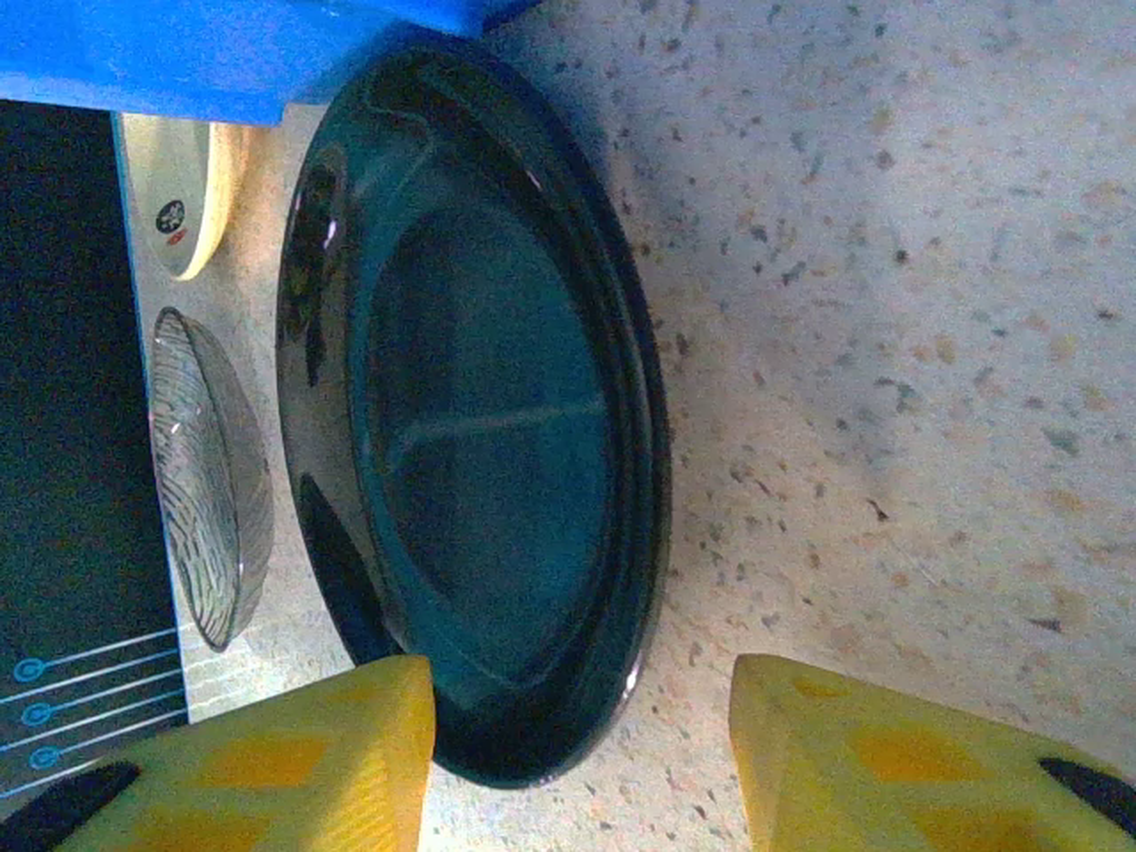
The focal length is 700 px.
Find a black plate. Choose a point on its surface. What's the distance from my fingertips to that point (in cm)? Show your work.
Where the fingertips would meet: at (580, 691), depth ≈ 9.3 cm
Black plate: at (474, 418), depth ≈ 14.8 cm
Ahead = object depth − fingertip depth = 14.8 − 9.3 = 5.5 cm
Right of the fingertips ≈ -2.2 cm
Down from the fingertips ≈ -3.8 cm
Total distance = √(ahead² + right² + down²) = √(5.5² + (-2.2)² + (-3.8)²) = 7.0 cm
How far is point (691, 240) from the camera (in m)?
0.107
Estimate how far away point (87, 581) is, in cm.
52.7
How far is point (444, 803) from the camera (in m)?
0.199
